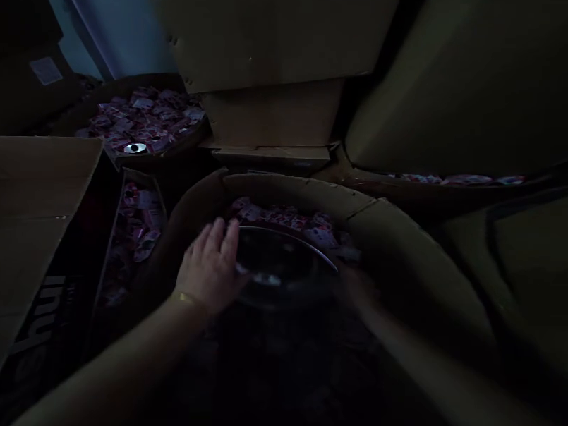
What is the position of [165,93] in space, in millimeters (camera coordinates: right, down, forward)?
(-478, -665, 799)

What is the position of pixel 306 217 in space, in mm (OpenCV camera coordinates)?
(60, 17, 696)

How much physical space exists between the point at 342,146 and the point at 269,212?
307 millimetres

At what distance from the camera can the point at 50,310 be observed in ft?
0.650

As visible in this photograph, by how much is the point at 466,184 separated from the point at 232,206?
52.7 cm

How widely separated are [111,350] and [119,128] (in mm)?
810

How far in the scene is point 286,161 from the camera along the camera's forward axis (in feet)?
2.011

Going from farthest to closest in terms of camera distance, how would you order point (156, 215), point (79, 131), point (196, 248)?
1. point (79, 131)
2. point (156, 215)
3. point (196, 248)

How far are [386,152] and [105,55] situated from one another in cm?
129.6

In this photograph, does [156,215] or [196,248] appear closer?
[196,248]

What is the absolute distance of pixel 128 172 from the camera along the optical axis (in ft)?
1.539

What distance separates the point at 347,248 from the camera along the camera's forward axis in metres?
0.699

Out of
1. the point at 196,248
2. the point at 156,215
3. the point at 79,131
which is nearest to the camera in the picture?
the point at 196,248

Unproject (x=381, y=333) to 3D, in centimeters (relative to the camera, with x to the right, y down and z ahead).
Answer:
(11.8, 20.6, 35.3)

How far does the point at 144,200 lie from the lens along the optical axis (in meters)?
0.491

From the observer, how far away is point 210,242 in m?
0.281

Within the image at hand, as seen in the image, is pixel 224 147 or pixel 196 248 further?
pixel 224 147

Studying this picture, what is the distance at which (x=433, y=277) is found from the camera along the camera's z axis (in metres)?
0.500

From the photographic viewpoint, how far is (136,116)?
688mm

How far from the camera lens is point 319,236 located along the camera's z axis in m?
0.655

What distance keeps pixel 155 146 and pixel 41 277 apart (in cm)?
47.8

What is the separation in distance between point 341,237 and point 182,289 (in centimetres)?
54.9
